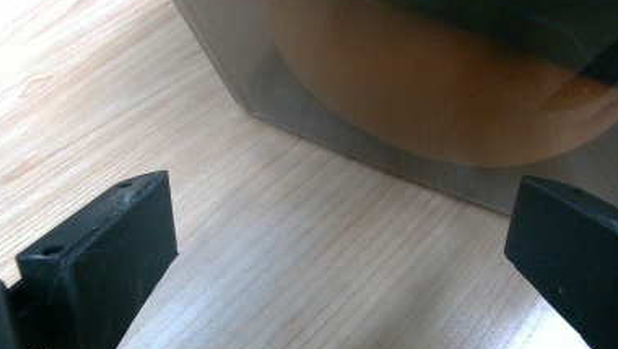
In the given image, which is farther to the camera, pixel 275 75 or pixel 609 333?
pixel 275 75

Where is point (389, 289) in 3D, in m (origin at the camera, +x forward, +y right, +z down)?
(0.137, 0.031, 0.045)

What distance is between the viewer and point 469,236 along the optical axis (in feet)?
0.471

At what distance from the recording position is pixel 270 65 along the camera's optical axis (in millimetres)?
132

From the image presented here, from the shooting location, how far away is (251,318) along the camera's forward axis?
137 millimetres

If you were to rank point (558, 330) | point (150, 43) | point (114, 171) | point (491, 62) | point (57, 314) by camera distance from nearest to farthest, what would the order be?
point (57, 314)
point (491, 62)
point (558, 330)
point (114, 171)
point (150, 43)

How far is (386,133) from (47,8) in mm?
275

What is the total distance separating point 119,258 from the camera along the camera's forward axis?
0.224 ft

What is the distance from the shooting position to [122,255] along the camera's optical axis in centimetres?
7.0

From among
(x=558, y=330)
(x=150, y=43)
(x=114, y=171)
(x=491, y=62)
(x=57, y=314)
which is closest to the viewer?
(x=57, y=314)

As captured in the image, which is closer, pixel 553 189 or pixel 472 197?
pixel 553 189

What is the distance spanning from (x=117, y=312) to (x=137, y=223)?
0.018 meters

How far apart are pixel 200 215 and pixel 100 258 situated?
99 millimetres

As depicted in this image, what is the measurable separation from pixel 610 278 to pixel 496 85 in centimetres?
4.4

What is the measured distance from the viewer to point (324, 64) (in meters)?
0.116

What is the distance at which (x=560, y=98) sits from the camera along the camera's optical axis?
3.15 inches

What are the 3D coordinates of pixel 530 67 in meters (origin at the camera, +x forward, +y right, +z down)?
(0.081, 0.051, -0.025)

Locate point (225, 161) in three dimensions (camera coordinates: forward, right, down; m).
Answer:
(0.173, -0.041, -0.006)

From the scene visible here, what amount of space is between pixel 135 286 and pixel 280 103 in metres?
0.101

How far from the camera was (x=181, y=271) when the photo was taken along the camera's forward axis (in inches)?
5.87

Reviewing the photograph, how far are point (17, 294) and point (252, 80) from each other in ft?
0.365

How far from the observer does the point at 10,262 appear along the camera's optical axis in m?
0.160
